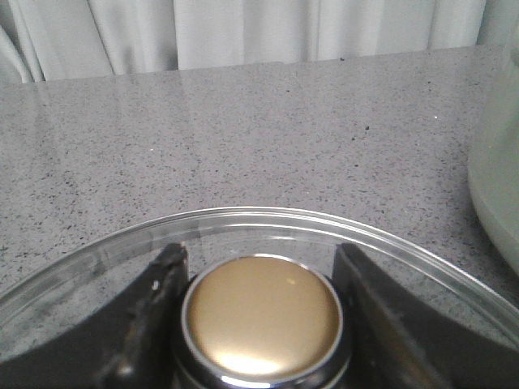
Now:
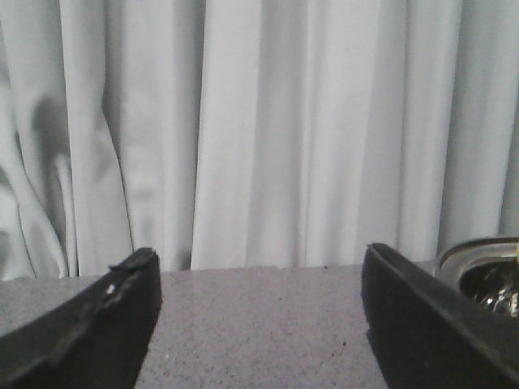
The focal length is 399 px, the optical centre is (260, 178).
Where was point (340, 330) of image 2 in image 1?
[361, 115]
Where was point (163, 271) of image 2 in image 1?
[144, 72]
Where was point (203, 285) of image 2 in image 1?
[194, 83]
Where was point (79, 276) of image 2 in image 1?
[45, 81]
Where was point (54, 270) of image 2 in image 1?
[14, 75]
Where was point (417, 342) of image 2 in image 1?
on the gripper
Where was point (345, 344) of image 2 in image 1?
[367, 128]
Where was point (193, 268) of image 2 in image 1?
[181, 68]
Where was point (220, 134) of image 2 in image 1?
out of view
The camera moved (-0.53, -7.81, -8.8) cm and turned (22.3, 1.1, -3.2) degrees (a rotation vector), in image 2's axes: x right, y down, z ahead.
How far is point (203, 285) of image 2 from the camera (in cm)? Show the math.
In image 1: (194, 83)
Lens distortion: small
With the camera's turn undone = (194, 83) rotated by (-22.3, -1.1, 3.2) degrees = (188, 237)
Shift in y = 237 - 285 = -48 px
Pixels from centre = 237 - 178 = 59 px
Depth = (focal length · move down - pixels from centre · move ahead) / shift = (399 · (-7.81) - 59 · (-8.8)) / (-48) = (-3116.19 - (-519.2)) / (-48) = -2596.99 / (-48) = 54.1 cm
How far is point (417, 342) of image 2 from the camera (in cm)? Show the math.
In image 1: it moves with the camera, so can't triangulate
Depth ≈ 8.0 cm
